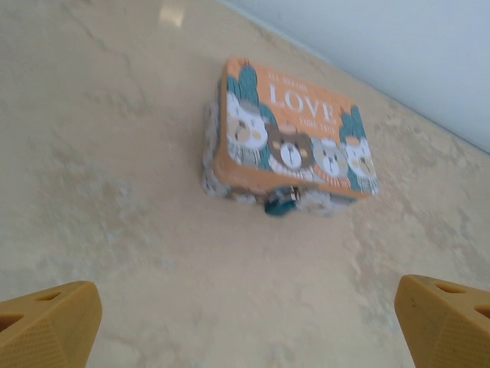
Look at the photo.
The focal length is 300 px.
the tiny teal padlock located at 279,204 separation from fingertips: 218 mm
